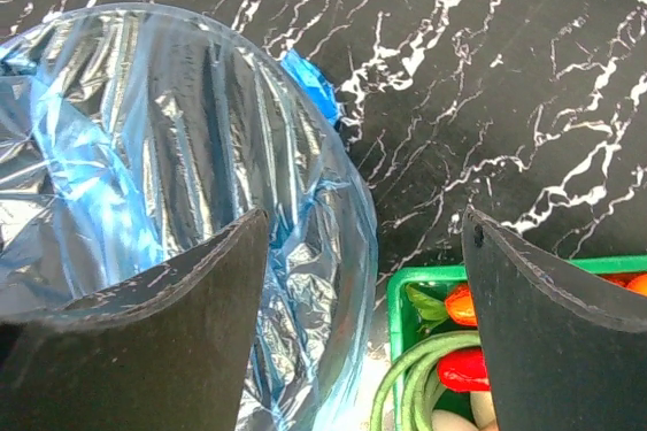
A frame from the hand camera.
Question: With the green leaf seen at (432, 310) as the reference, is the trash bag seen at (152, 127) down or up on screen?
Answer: up

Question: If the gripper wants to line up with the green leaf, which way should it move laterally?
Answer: right

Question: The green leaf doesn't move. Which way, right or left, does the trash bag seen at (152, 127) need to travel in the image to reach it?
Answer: right

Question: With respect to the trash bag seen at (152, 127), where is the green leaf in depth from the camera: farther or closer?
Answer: farther

